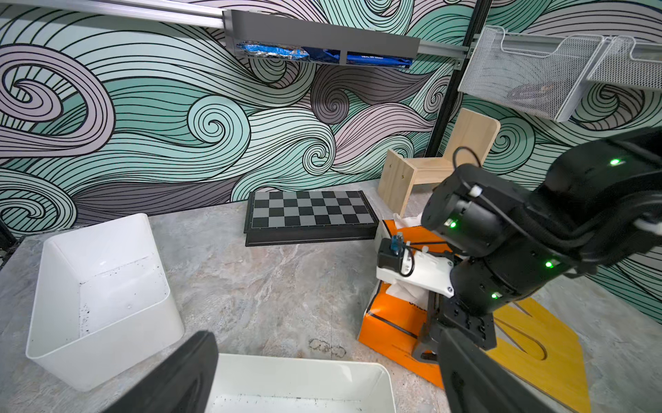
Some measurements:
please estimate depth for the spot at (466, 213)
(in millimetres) 208 millimeters
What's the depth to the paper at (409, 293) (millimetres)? 331 millimeters
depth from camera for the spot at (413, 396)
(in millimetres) 319 millimeters
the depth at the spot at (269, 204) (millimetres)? 574 millimeters
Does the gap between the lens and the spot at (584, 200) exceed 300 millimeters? no
